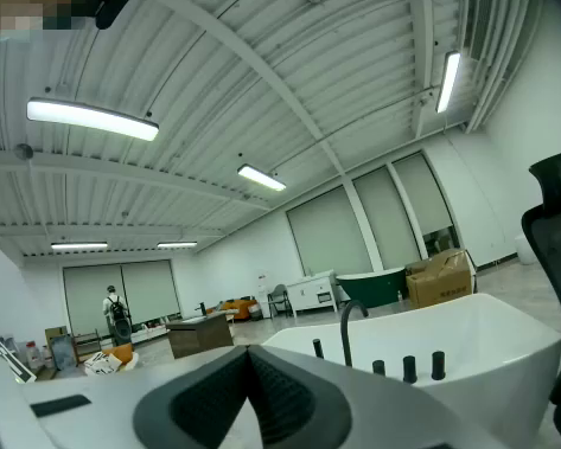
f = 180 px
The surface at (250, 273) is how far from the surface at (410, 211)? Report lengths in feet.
Around 14.1 feet, point to point.
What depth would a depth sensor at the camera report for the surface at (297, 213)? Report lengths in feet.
Maybe 15.5 feet.
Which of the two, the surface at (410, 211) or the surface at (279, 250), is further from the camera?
That's the surface at (279, 250).
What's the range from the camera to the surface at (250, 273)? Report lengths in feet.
16.9 feet.
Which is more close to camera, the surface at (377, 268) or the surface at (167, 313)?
The surface at (377, 268) is nearer.
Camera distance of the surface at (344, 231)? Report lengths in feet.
Estimated at 13.4 feet.
